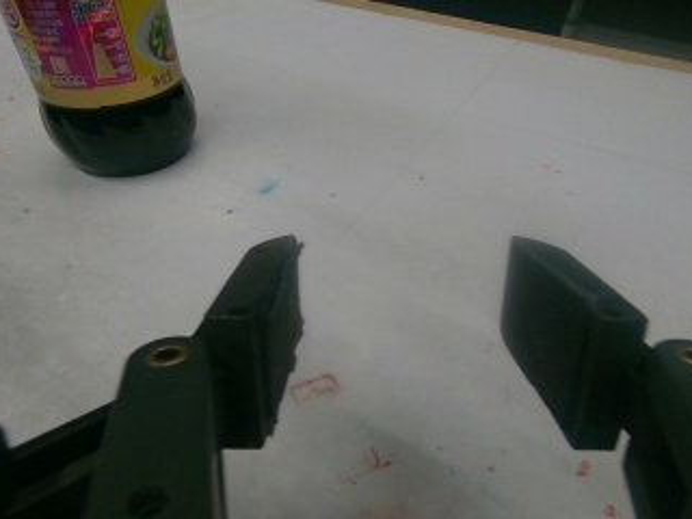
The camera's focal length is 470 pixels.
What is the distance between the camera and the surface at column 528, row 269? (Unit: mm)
90 millimeters
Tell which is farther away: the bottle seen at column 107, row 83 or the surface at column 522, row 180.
The surface at column 522, row 180
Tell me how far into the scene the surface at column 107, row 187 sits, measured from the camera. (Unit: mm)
215 millimeters
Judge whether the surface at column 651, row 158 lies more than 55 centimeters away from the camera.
Nope
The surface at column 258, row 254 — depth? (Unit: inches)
4 inches
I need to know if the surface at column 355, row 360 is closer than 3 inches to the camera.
Nope
